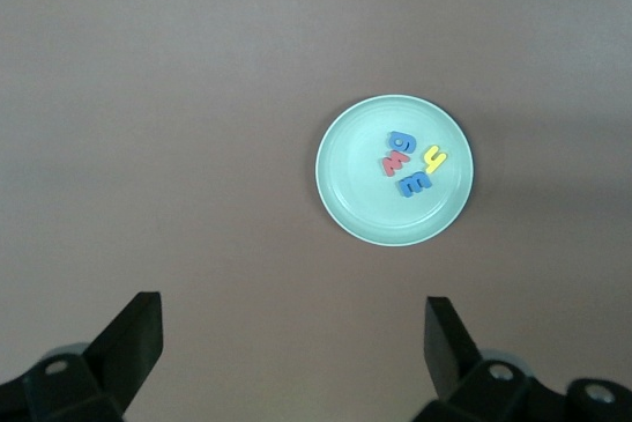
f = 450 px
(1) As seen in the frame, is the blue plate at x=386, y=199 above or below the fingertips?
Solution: Above.
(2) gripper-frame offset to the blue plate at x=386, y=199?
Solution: 0.095 metres to the right / 0.043 metres down / 0.437 metres forward.
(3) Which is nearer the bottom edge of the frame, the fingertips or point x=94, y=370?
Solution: Point x=94, y=370.
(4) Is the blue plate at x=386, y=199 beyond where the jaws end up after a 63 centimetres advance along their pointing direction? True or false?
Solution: False.
